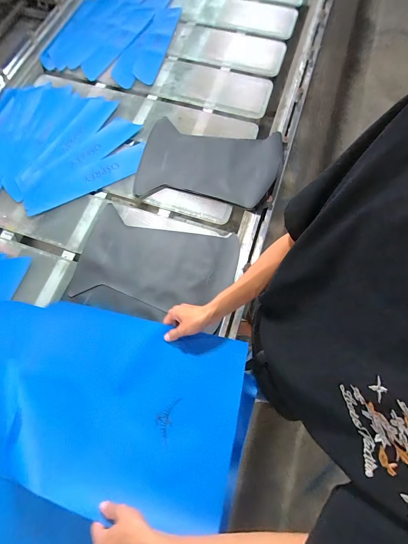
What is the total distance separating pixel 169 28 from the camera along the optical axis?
1.152m

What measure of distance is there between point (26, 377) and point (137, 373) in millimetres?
276

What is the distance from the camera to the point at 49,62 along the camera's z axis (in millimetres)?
1026

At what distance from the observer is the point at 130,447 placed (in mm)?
550

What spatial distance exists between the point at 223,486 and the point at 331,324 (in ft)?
1.211

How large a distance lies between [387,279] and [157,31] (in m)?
1.443

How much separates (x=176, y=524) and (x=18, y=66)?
4.914 feet

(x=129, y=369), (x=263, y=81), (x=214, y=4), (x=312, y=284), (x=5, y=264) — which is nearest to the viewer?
(x=312, y=284)

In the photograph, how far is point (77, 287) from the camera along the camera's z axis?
0.756 meters

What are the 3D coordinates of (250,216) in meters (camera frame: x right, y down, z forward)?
(0.145, -0.179, 0.841)

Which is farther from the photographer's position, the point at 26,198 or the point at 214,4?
the point at 214,4

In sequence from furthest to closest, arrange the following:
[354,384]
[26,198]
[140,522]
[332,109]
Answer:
[332,109]
[26,198]
[140,522]
[354,384]

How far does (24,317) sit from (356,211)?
76.8cm

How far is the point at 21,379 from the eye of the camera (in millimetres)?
624

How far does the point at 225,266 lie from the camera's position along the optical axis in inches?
30.62

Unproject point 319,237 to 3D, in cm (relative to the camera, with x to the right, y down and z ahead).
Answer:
(15.7, -4.8, 36.9)

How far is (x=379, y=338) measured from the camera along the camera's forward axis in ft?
0.860

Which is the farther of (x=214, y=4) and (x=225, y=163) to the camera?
(x=214, y=4)

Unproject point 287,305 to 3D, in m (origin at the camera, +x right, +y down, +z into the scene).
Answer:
(0.136, 0.055, 0.441)

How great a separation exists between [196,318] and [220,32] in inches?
50.78

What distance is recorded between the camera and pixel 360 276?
0.986 feet

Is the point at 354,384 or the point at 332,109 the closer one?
the point at 354,384

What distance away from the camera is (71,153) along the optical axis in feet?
2.947
